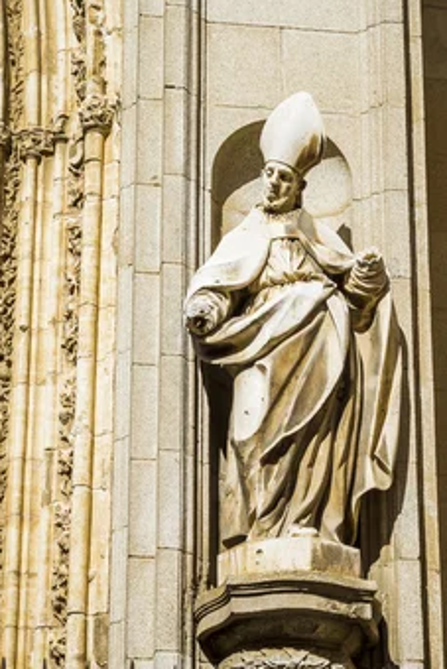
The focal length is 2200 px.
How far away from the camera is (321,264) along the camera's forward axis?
9399 millimetres

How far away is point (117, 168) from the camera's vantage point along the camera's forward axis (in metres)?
11.7

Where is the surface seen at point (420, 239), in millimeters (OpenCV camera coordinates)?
(875, -425, 9778)

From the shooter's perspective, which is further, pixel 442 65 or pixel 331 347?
pixel 442 65

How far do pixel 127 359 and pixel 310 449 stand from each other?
94 cm

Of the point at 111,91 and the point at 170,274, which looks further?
the point at 111,91

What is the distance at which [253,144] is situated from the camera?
396 inches

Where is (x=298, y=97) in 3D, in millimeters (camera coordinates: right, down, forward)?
(325, -1031, 9574)

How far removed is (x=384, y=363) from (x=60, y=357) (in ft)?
8.67

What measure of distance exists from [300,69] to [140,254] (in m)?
1.24

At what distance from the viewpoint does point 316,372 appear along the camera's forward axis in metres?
9.10

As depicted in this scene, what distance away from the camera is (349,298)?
30.9 feet

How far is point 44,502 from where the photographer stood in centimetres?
1121

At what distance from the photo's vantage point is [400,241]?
381 inches

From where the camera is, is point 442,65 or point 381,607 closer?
point 381,607

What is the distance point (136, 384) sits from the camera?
367 inches

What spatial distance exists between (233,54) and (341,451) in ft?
6.85

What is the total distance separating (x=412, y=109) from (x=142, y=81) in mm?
1236

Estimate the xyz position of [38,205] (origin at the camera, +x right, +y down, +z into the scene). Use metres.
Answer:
(-1.00, -0.70, 11.95)

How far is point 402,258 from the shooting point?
9655 mm

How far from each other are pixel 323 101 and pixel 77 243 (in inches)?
81.3
